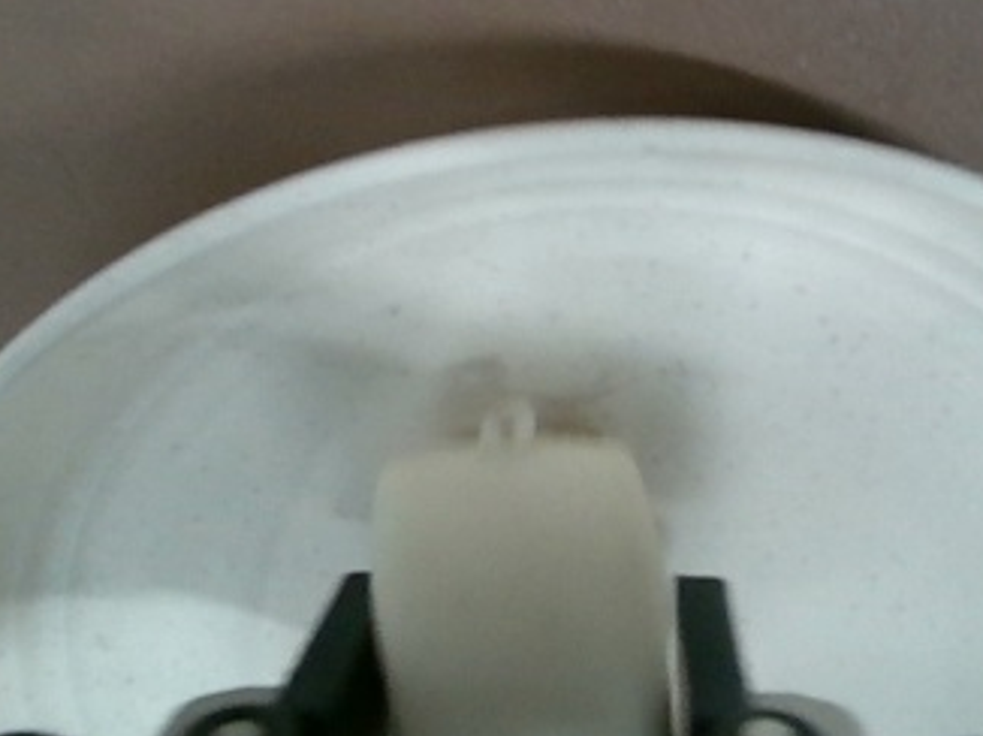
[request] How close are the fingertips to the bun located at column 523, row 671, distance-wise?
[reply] 0.037 meters
